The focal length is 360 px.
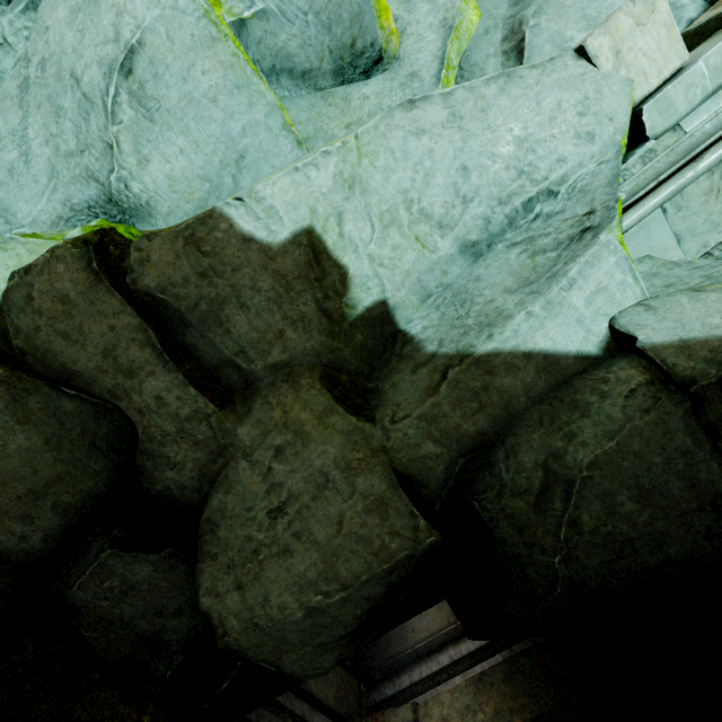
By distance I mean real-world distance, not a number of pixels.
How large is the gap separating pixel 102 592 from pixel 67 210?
291 cm

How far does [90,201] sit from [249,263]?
1896mm

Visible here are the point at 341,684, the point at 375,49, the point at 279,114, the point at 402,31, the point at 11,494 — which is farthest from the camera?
the point at 341,684

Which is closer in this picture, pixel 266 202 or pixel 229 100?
pixel 266 202

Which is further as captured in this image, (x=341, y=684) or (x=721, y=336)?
(x=341, y=684)

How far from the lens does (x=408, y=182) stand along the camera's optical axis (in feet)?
7.18

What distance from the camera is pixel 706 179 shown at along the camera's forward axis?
2.04 meters

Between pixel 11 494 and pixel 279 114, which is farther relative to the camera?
pixel 279 114

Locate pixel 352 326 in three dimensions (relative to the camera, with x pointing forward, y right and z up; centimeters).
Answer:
(227, -5, 22)

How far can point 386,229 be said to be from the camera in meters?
2.21

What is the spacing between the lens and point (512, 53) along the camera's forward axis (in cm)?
300

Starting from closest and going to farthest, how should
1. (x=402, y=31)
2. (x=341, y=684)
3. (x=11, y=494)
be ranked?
(x=11, y=494) < (x=402, y=31) < (x=341, y=684)

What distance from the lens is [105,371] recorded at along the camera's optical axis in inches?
81.4

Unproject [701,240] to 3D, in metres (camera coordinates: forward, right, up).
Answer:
(2.15, 2.03, 0.72)

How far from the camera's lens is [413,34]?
3363 millimetres

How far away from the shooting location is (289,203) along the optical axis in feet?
6.81

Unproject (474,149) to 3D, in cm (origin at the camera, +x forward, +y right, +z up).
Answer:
(215, 68, 126)

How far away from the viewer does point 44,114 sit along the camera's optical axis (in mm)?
2865

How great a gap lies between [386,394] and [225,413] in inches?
38.8

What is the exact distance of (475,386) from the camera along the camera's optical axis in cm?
199

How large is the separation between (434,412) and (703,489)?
1.20 meters

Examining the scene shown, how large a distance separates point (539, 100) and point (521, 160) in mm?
347

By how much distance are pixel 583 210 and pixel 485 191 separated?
566 millimetres
